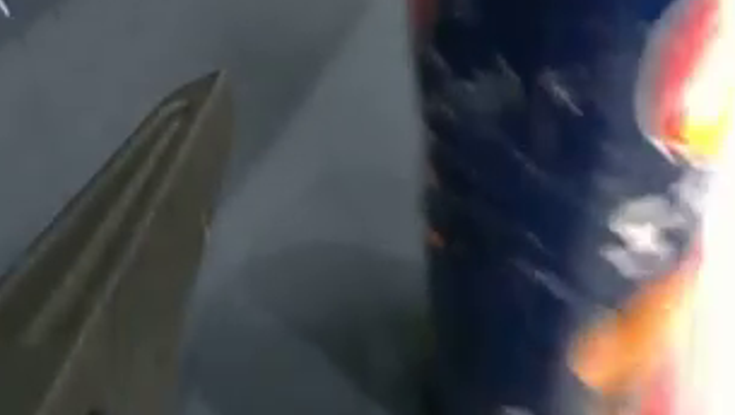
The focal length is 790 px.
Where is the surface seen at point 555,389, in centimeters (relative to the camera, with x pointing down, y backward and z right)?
(4.2, -18.2, 4.3)

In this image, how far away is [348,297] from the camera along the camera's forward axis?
10.96 inches

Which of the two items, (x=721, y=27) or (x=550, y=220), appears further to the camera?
(x=550, y=220)

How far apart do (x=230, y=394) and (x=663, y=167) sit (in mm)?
169

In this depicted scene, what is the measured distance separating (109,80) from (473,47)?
0.272m

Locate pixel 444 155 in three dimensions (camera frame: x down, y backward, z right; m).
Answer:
(-0.010, -0.149, 0.015)

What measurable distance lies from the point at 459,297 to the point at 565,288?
1.10 inches

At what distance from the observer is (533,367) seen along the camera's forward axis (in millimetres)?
177

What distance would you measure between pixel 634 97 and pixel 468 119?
0.030 meters

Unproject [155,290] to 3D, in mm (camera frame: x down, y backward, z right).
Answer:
(10, -102, -25)

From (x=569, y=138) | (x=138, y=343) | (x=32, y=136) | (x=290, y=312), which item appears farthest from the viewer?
(x=32, y=136)

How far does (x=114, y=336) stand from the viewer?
9.1 centimetres

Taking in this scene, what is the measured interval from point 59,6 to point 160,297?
0.347m

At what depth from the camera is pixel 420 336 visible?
26.6 centimetres

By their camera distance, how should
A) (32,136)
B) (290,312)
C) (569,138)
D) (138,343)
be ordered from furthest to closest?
(32,136) → (290,312) → (569,138) → (138,343)

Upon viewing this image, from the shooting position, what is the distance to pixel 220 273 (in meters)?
0.289

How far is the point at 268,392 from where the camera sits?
0.258 metres

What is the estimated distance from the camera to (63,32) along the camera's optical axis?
0.391m

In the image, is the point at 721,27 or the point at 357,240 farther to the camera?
the point at 357,240

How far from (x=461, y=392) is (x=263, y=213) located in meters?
0.127

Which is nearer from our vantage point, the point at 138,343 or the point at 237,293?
the point at 138,343

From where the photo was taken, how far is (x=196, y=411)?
0.841ft

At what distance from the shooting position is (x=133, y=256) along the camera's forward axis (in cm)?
9.6
